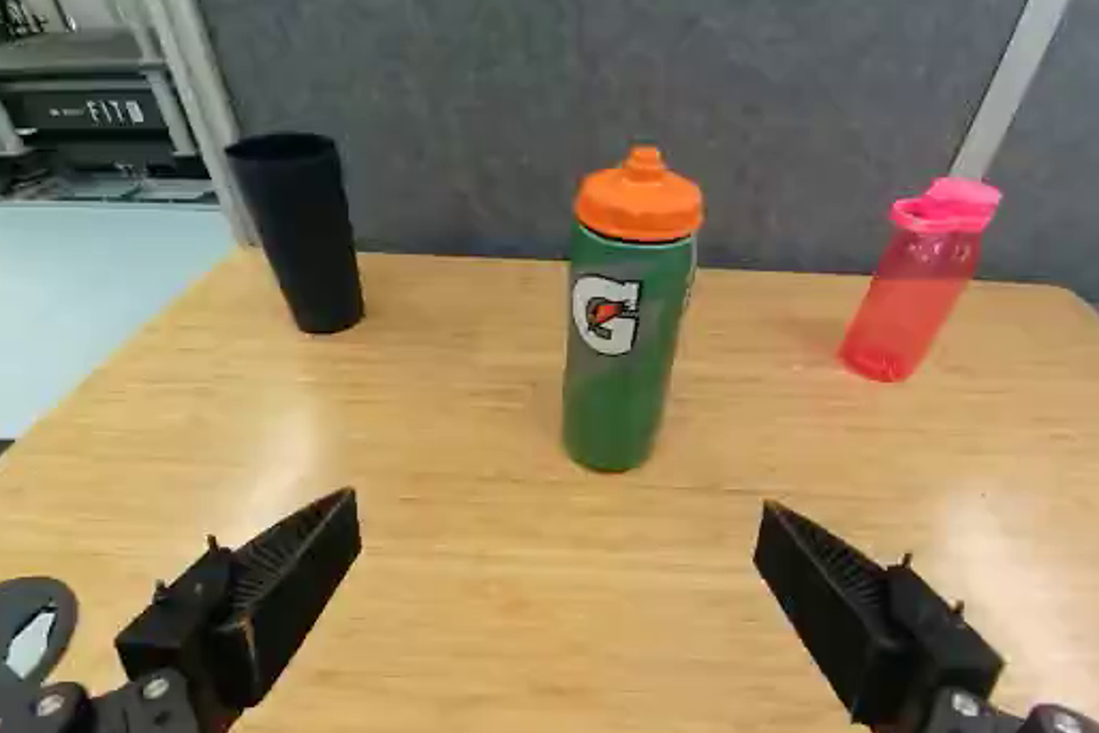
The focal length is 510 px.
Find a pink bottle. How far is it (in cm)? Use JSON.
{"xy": [918, 283], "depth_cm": 40.8}
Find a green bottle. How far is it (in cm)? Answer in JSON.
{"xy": [625, 353], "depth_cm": 30.3}
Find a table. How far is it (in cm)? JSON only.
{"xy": [514, 695], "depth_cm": 26.0}
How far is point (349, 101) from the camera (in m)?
0.548
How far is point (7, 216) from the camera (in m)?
2.286
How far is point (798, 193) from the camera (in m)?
0.596
